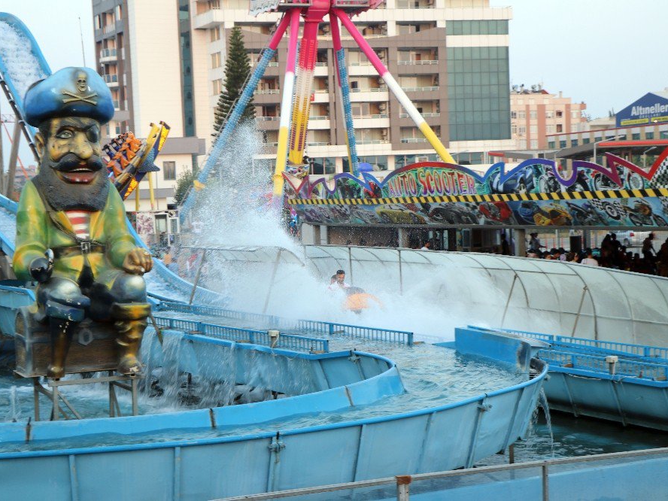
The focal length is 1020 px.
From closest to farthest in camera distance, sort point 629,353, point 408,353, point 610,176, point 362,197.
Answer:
1. point 408,353
2. point 629,353
3. point 610,176
4. point 362,197

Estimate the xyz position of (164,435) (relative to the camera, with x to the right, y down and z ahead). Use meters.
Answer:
(-1.89, 2.07, 11.38)

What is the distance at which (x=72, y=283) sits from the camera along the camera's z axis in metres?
12.9

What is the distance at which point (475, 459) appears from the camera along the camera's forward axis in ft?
40.6

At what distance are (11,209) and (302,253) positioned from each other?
7.98m

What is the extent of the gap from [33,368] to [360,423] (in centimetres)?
479

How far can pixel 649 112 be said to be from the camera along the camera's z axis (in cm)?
3288

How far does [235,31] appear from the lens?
76.6 m

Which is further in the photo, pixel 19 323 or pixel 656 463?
pixel 19 323

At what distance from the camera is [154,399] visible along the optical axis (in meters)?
21.1

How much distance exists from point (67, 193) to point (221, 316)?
10.0 meters

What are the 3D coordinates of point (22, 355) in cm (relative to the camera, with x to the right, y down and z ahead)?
(-404, 136, 1325)

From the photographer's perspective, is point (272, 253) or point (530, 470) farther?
point (272, 253)

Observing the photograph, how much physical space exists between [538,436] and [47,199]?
9550 millimetres

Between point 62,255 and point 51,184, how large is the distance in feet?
3.01

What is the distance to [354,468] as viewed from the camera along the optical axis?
35.7 ft

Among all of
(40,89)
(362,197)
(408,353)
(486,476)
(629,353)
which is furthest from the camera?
(362,197)

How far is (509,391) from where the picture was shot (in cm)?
1245

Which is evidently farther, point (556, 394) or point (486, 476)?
point (556, 394)

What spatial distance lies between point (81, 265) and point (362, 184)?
78.2 ft

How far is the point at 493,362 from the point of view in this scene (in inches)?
624

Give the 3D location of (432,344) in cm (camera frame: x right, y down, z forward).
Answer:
(172, 163, 1771)

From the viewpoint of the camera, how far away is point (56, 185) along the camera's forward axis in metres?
13.1
